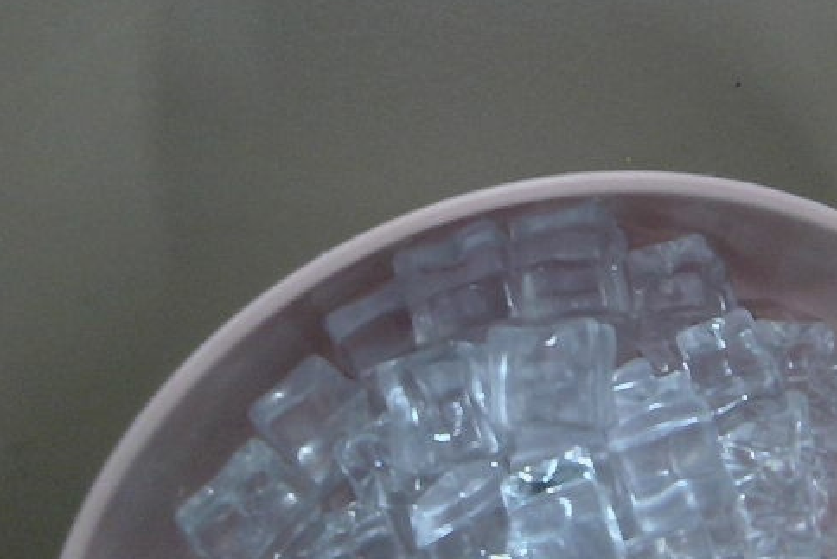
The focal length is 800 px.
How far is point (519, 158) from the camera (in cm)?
23.2
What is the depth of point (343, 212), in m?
0.23
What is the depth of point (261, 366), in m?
0.18
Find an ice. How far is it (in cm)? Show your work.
Position in the image: (568, 250)
Edges: (511, 262), (624, 258)
Size in the image = sqrt((624 - 511)^2 + (262 - 258)^2) = 113 px
Physical size ≈ 2.6 cm
Distance = focal length * physical size / size in the image = 800 * 2.6 / 113 = 18.4 cm
